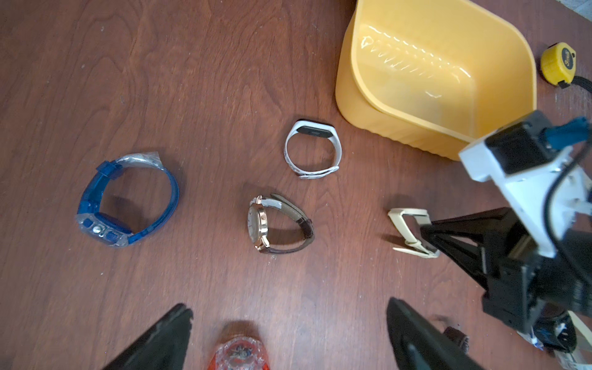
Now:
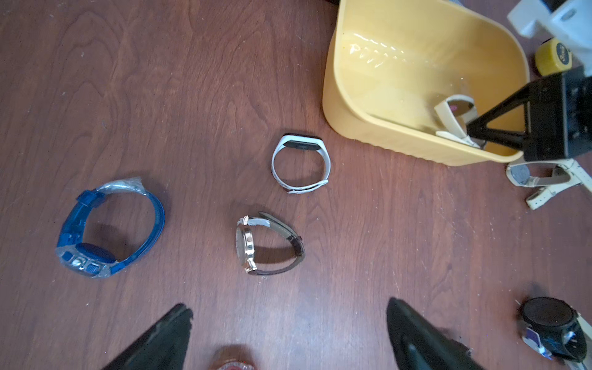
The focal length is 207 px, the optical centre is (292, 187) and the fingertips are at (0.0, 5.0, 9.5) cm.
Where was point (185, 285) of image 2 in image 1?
[197, 260]
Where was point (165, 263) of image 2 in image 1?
[178, 239]
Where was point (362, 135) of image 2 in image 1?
[373, 125]
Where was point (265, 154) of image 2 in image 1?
[278, 139]
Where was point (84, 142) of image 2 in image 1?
[101, 116]
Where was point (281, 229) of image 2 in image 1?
[292, 212]
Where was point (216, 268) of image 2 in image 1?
[228, 246]
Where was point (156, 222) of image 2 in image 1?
[172, 198]
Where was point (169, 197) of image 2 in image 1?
[184, 175]
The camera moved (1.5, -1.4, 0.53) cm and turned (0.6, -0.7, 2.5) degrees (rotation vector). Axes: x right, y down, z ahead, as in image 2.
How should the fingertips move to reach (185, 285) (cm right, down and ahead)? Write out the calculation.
In image 1: (197, 260)
Lens distortion: small, but non-square pixels can throw off triangulation
Estimated depth ≈ 19.8 cm
Right of the camera ≈ -10.3 cm
Down from the camera ≈ 8.7 cm
From the fingertips = (right, down, depth) − fingertips = (-10.3, 8.7, 19.8) − (0.0, 5.0, 9.5) = (-10.3, 3.7, 10.3) cm
If I closed now, would that point be between the fingertips? no
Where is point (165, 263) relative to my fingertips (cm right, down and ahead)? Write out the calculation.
In image 1: (178, 239)
Lens distortion: small
Corrected for the turn = (178, 239) rotated by (-0.6, 0.7, -2.5) degrees = (183, 246)
Shift in x = 183 − 165 = 18 px
Pixels from centre = 183 − 292 = -109 px
Depth = (focal length × move right − pixels from centre × move ahead) ÷ shift = (207 × 1.5 − (-109) × 0.53) ÷ 18 = (310.5 − (-57.77)) ÷ 18 = 368.27 ÷ 18 = 20.5 cm
Right of the camera ≈ -12.6 cm
Down from the camera ≈ 7.0 cm
From the fingertips = (right, down, depth) − fingertips = (-12.6, 7.0, 20.5) − (0.0, 5.0, 9.5) = (-12.6, 2.0, 11.0) cm
If I closed now, would that point be between the fingertips? no
